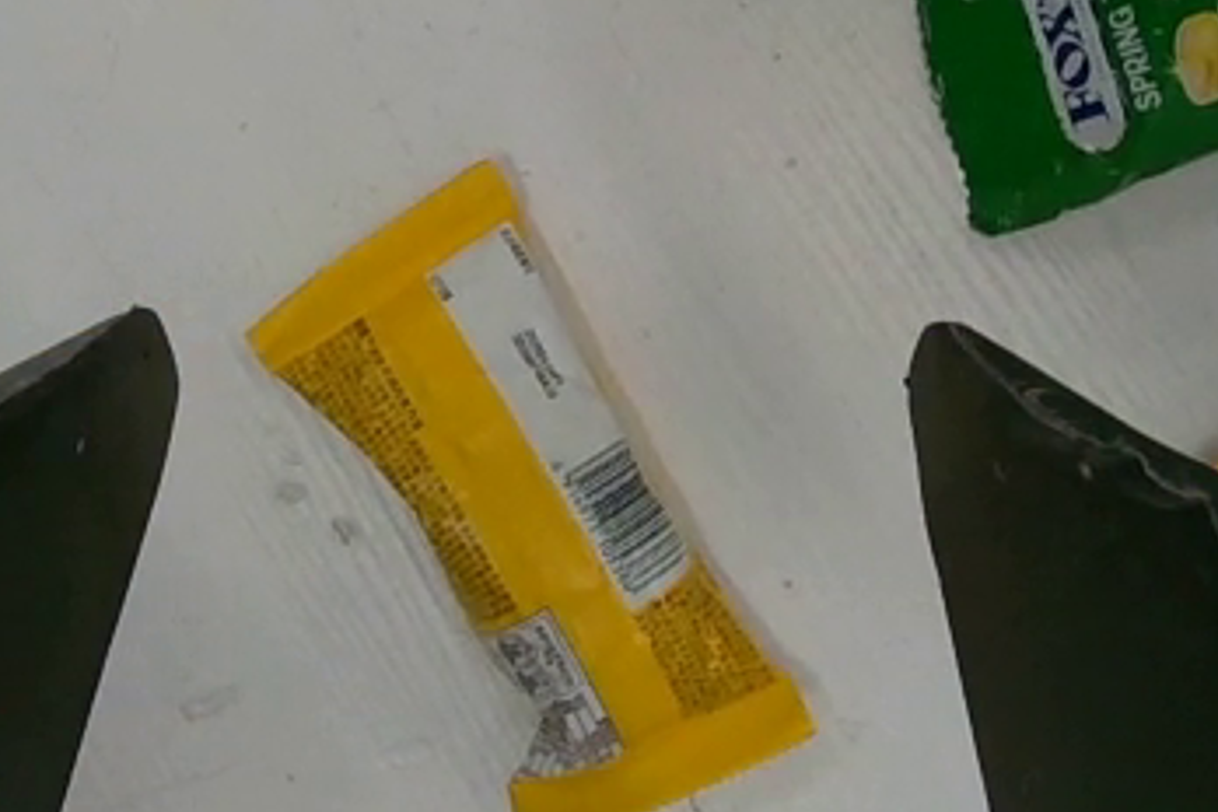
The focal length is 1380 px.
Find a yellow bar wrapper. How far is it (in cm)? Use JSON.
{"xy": [526, 551], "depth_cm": 28.0}
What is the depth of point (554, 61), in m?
0.312
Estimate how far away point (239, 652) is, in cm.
31.5
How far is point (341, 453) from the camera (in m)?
0.314
